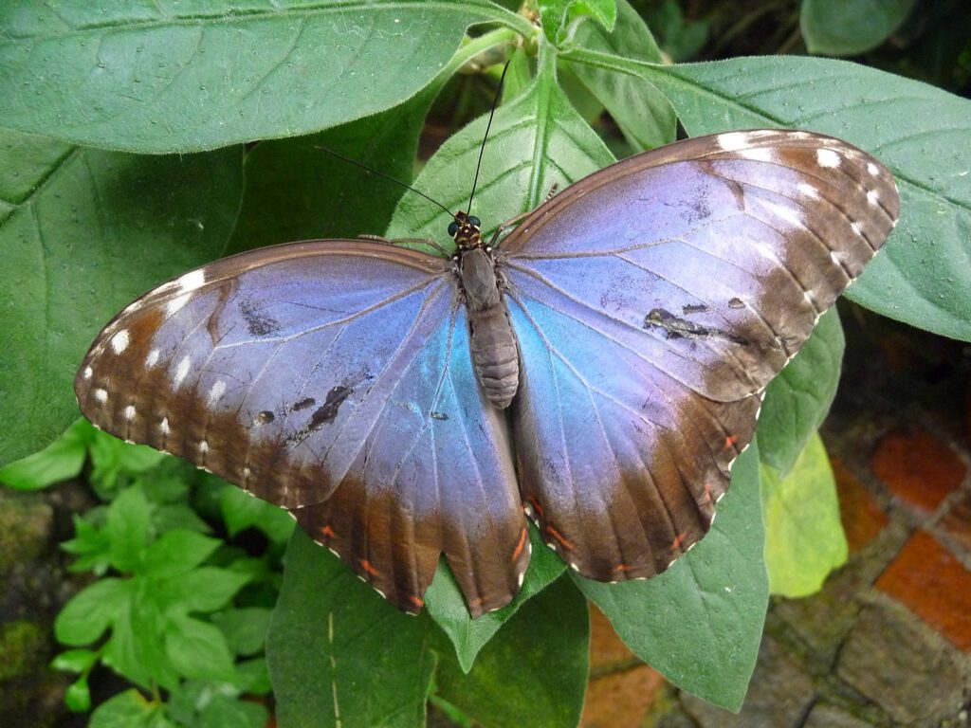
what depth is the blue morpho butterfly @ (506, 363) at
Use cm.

The range from the camera to the blue morpho butterfly @ (506, 363) is 18.3 cm.

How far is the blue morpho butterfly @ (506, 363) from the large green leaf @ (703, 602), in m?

The Euclidean distance from the blue morpho butterfly @ (506, 363) to the large green leaf @ (703, 602) measures 0.051 m.

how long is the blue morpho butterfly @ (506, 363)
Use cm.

The estimated length of the blue morpho butterfly @ (506, 363) is 11.9 cm.

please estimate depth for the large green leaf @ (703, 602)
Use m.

Seen from the camera, the large green leaf @ (703, 602) lies at a depth of 0.193 m.

